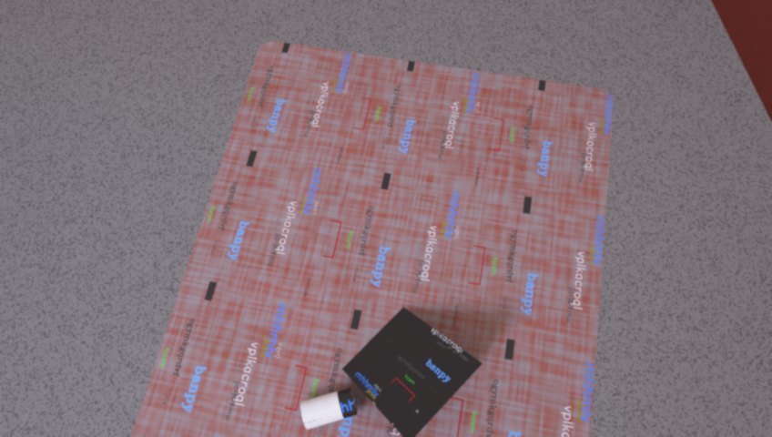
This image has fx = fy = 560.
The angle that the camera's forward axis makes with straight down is 20 degrees.
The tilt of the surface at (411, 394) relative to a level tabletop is 45 degrees.
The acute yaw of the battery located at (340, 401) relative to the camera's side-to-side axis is 16 degrees.
